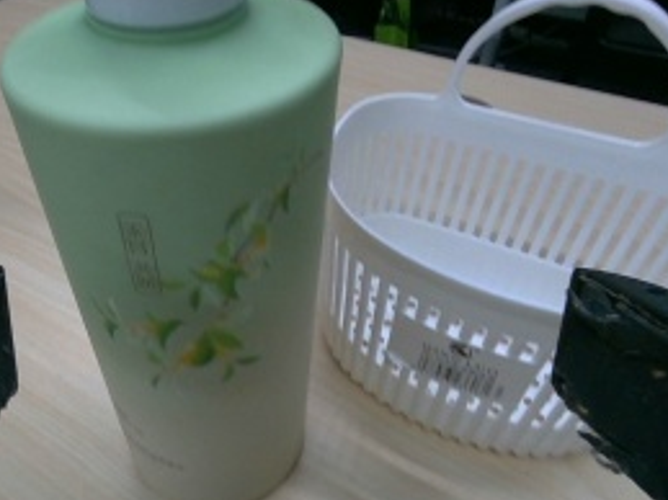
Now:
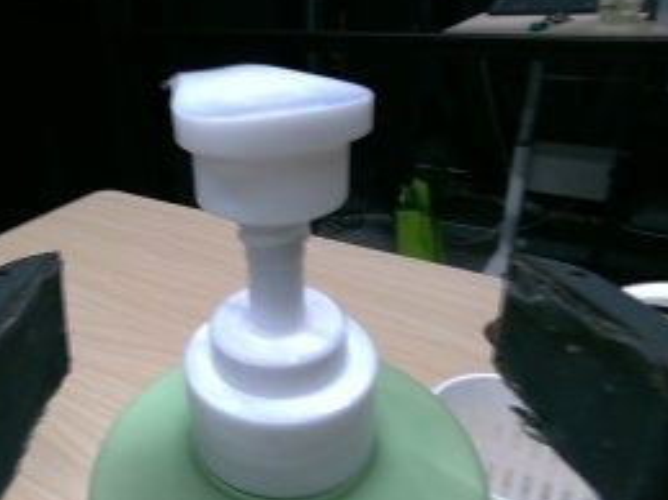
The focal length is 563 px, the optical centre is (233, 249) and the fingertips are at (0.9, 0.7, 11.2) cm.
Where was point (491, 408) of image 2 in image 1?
[413, 129]
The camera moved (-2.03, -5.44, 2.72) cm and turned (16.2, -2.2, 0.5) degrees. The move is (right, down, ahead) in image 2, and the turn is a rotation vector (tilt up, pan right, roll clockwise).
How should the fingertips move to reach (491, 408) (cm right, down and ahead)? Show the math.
In image 1: (413, 129)
Lens distortion: small
Without the rotation = (413, 129) rotated by (-16.2, 2.2, -0.5) degrees = (433, 288)
Parallax in y = 288 - 408 = -120 px
Pixels from centre = 288 - 249 = 39 px
Depth = (focal length * move down - pixels from centre * move ahead) / parallax = (563 * (-5.44) - 39 * 2.72) / (-120) = (-3062.72 - 106.08) / (-120) = -3168.8 / (-120) = 26.4 cm
Right of the camera = (x - centre x) * depth / focal length = (491 - 233) * 26.4 / 563 = 12.1 cm
Down from the camera = (y - centre y) * depth / focal length = (408 - 249) * 26.4 / 563 = 7.5 cm
Offset = (right, down, depth) - fingertips = (12.1, 7.5, 26.4) - (0.9, 0.7, 11.2) = (11.2, 6.8, 15.2) cm
Would the fingertips close on that exact spot? no
